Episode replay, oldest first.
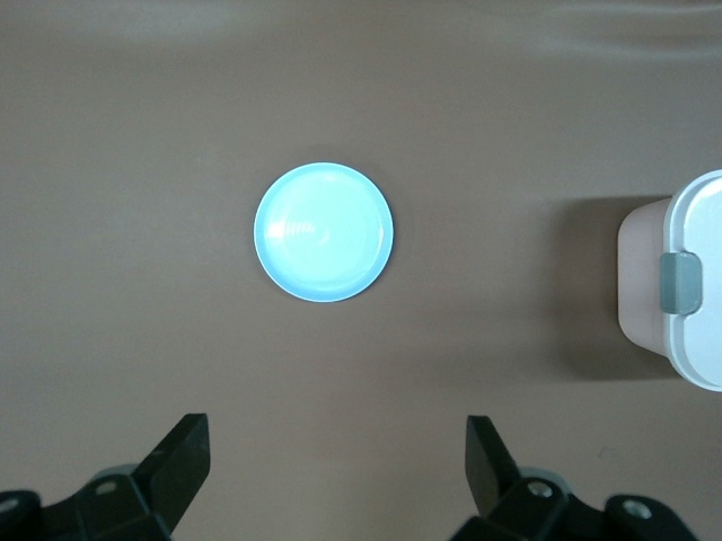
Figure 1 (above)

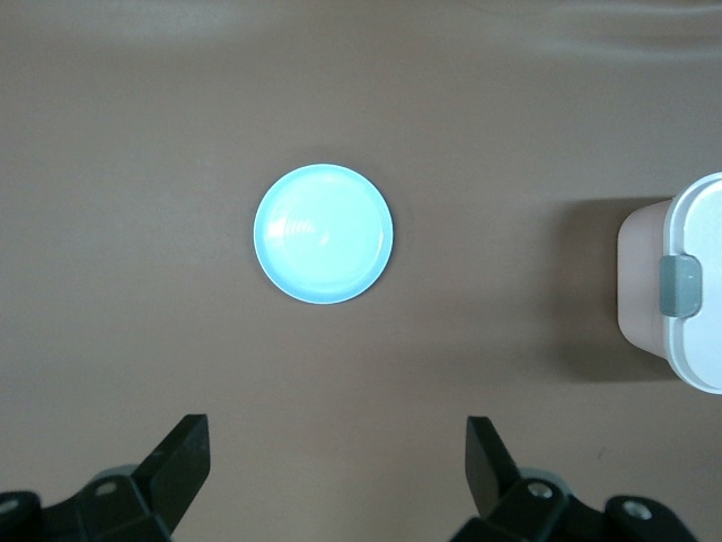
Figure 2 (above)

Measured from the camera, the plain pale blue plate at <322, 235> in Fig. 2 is 23 inches away.
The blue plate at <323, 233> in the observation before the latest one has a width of 7 inches.
